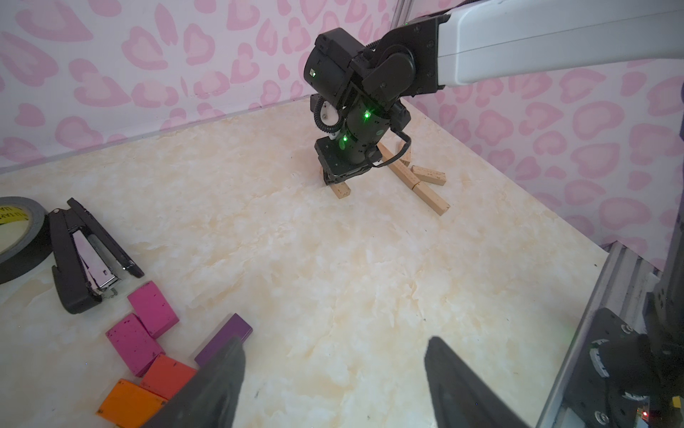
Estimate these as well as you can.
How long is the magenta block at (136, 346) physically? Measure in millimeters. 61 millimeters
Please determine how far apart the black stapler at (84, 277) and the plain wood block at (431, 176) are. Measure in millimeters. 580 millimeters
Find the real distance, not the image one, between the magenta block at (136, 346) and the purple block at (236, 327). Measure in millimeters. 102 millimeters
